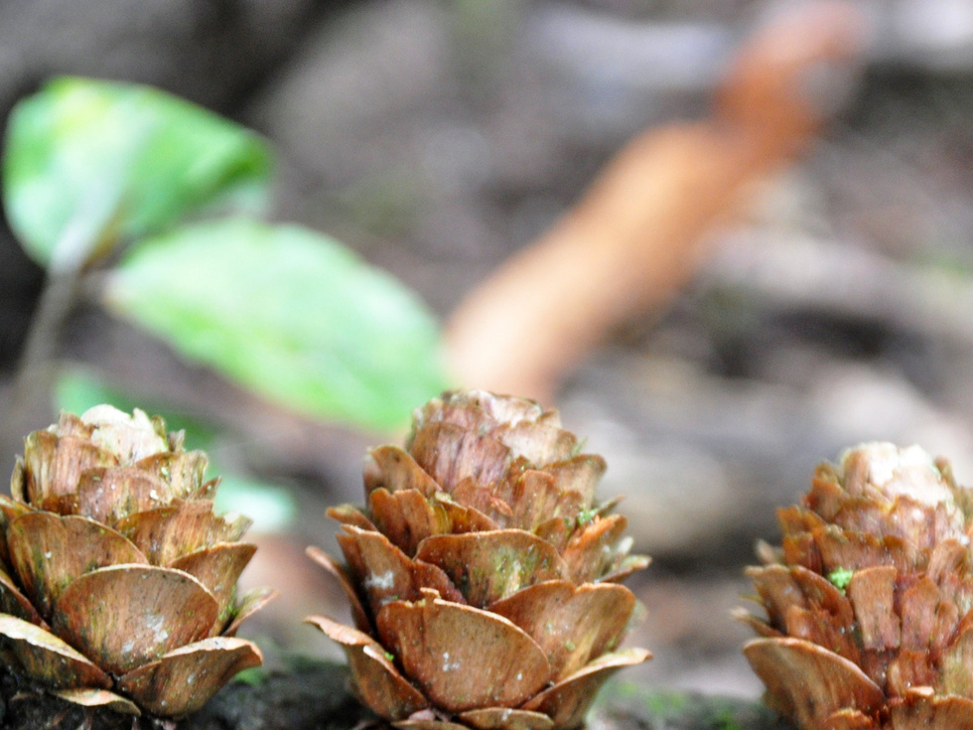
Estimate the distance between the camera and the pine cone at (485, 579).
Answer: 11.5 cm
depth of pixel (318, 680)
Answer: 13.1 cm
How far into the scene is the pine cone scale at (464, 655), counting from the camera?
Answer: 11.4 cm
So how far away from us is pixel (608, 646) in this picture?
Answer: 11.9 cm
